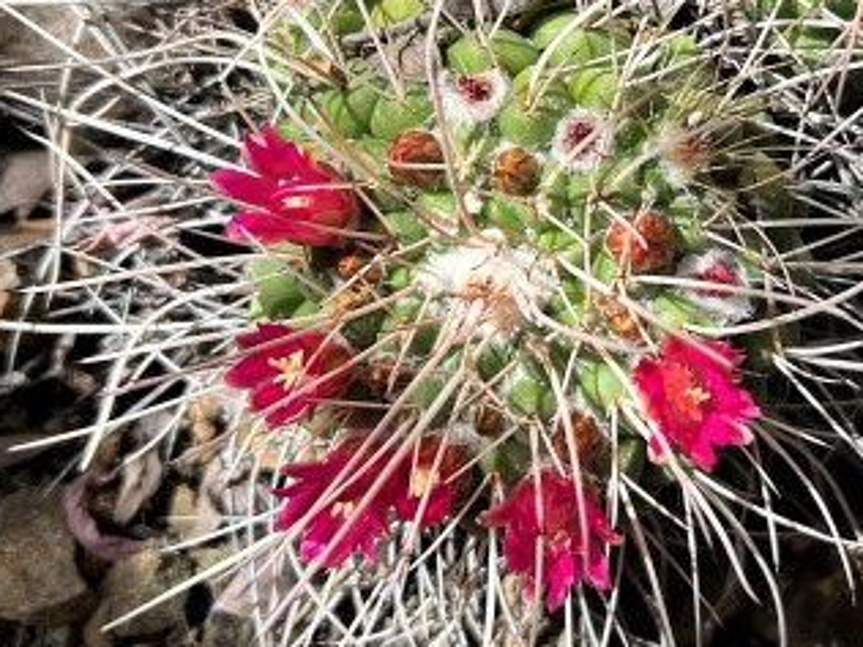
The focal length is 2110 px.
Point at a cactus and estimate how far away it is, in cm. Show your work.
Position in the image: (501, 288)
Endpoints: (299, 533), (697, 53)
Apparent span = √((697 − 299)² + (533 − 53)²) = 624 px
Real span ≈ 10.2 cm
Depth = focal length × real span / apparent span = 2110 × 10.2 / 624 = 34.5 cm
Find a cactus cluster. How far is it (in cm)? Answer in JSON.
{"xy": [572, 197], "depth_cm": 34.4}
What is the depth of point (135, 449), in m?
0.438
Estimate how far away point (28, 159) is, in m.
0.450
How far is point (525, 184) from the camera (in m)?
0.343
